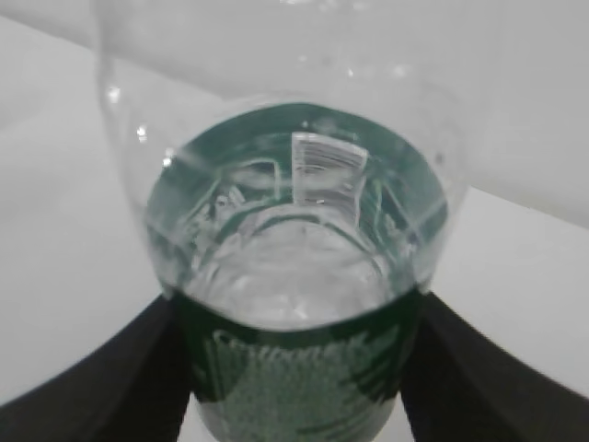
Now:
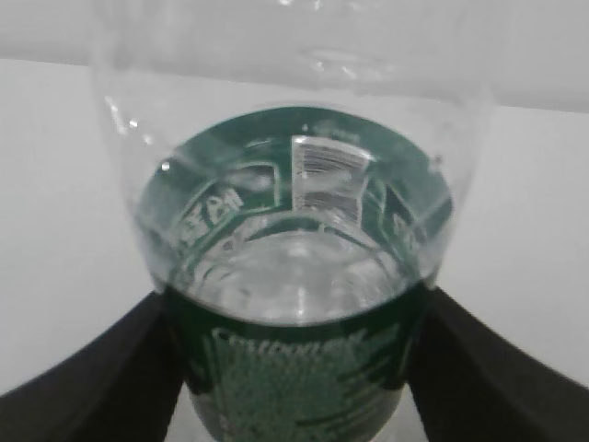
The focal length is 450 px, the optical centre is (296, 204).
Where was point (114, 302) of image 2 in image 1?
hidden
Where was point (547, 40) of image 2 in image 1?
out of view
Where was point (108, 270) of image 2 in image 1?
hidden
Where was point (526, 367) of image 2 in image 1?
on the gripper
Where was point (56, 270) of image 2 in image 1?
hidden
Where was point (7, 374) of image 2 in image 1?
out of view
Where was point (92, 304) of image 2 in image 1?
hidden
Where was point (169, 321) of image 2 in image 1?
on the gripper
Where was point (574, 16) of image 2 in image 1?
out of view
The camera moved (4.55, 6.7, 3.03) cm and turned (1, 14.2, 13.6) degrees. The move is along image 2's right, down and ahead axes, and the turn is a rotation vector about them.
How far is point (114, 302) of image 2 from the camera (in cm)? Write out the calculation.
Same point in image 1: hidden, so can't triangulate
Estimated depth: about 16.4 cm
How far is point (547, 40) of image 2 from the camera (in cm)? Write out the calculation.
Same point in image 1: out of view, so can't triangulate
Estimated depth: about 29.5 cm
